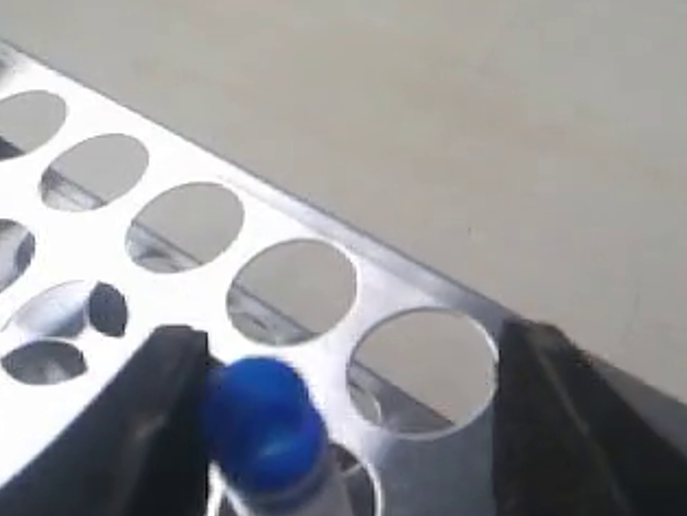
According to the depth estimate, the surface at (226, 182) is 0.191 m from the camera.
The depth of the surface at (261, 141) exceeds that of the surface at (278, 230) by 0.150 m.
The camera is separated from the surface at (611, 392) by 0.102 m.
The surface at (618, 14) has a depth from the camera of 0.350 m.
